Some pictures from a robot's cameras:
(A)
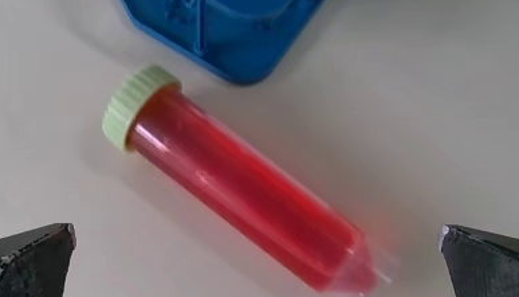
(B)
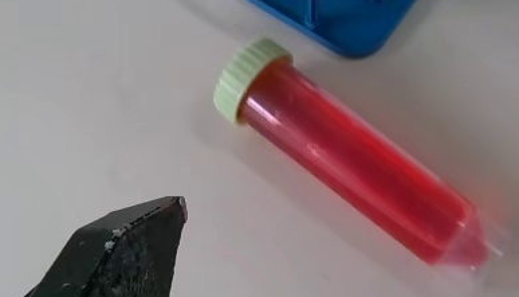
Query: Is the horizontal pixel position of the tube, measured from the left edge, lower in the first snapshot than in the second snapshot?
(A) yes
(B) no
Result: (A)
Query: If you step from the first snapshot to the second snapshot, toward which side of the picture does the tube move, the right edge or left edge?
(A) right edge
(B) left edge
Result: (A)
